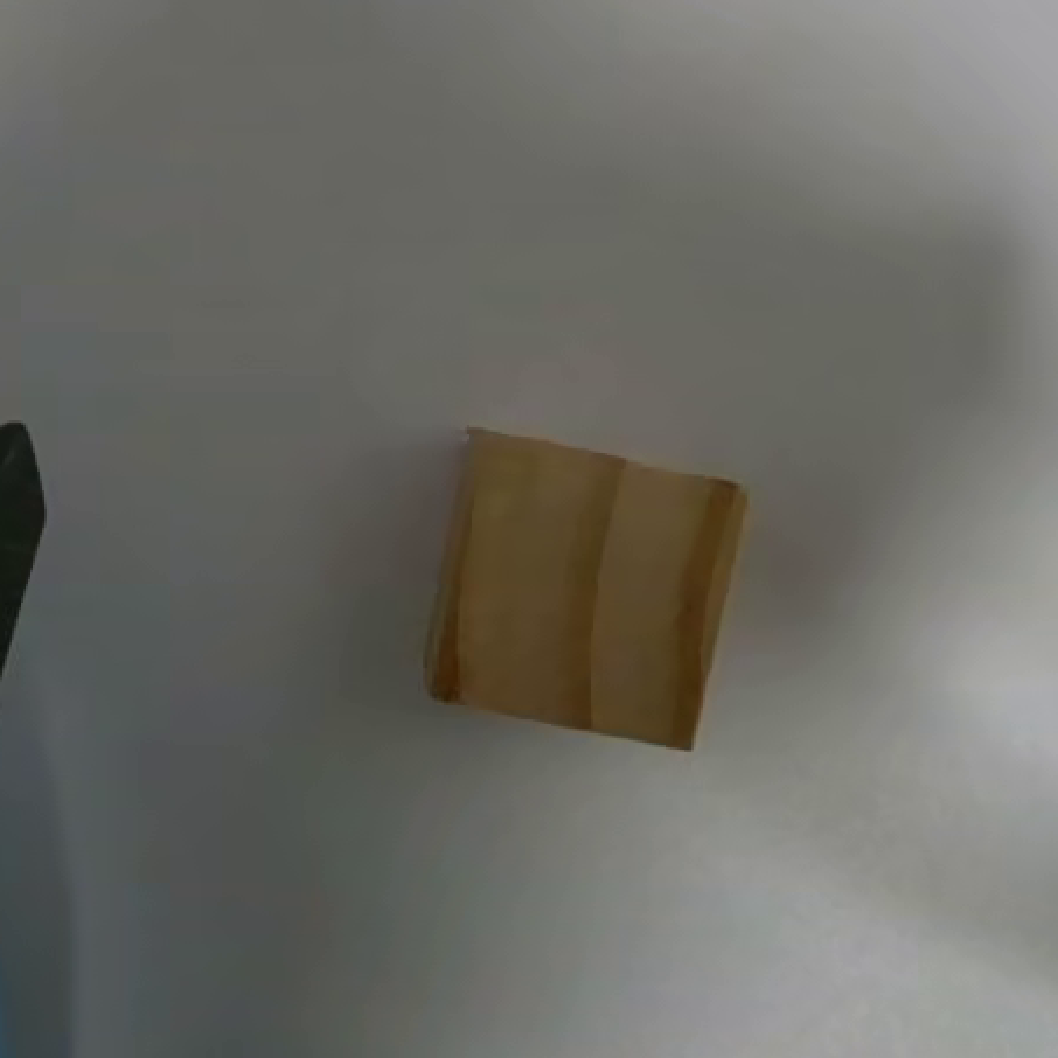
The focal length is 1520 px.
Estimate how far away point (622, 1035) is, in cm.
16.6
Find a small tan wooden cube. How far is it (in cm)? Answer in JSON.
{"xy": [589, 536], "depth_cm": 13.6}
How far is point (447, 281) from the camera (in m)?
0.16
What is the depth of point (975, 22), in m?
0.16
